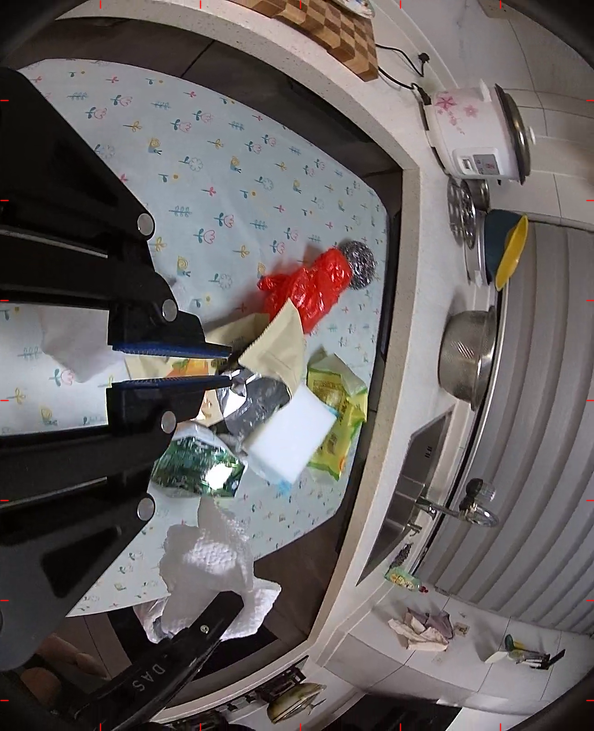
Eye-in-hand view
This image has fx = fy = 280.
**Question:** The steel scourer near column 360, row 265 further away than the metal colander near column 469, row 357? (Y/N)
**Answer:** N

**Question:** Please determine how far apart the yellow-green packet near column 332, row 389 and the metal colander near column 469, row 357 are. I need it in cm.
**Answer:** 39

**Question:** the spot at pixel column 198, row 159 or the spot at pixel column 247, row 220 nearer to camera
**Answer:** spot at pixel column 198, row 159

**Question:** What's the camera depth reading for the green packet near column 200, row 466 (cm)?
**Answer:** 27

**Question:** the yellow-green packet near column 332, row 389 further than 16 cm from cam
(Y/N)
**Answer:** Y

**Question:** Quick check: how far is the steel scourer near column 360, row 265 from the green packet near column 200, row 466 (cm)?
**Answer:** 35

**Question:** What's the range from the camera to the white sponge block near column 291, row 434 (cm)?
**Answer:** 31

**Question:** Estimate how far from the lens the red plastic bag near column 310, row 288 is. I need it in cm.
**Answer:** 29

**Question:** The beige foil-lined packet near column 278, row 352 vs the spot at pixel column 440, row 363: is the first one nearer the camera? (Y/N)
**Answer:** Y

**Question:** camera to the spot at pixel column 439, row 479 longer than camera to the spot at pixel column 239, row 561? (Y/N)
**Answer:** Y

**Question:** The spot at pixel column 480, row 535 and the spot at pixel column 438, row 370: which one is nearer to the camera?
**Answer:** spot at pixel column 438, row 370

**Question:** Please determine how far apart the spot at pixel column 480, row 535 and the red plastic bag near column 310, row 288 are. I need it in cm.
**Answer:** 125

